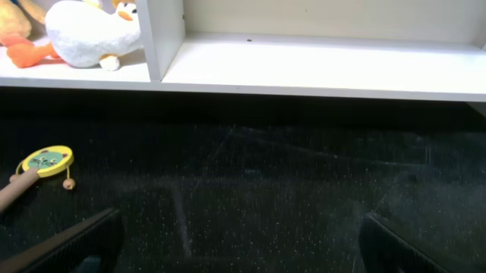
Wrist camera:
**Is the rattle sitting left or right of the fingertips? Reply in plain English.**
Going by the photo, left.

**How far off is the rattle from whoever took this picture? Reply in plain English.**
Approximately 29.3 centimeters.

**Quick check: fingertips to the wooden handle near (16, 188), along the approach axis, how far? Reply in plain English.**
12.3 centimeters more.

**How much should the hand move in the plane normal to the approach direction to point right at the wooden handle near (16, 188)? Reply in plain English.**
Shift 23.6 centimeters to the left and 9.3 centimeters down.

